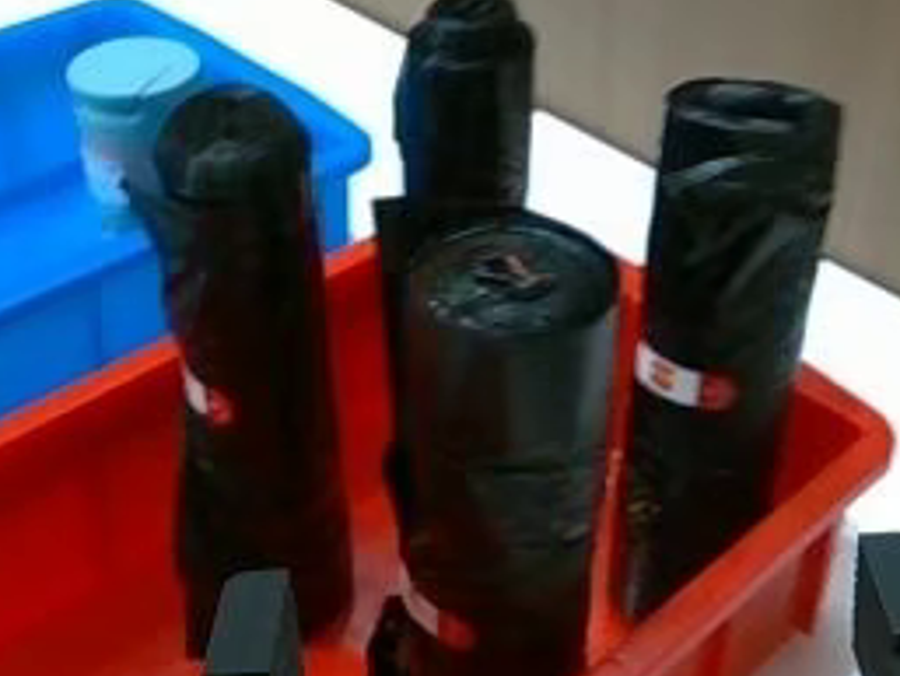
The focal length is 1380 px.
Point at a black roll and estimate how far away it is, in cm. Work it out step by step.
Location: (747, 145)
Endpoints: (643, 341), (796, 360)
Size in pixels = √((796 − 643)² + (360 − 341)²) = 154 px
True size ≈ 4.1 cm
Distance from the camera = focal length × true size ÷ size in pixels = 1380 × 4.1 ÷ 154 = 36.7 cm
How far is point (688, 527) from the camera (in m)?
0.381
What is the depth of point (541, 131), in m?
0.665
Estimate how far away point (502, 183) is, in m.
0.409
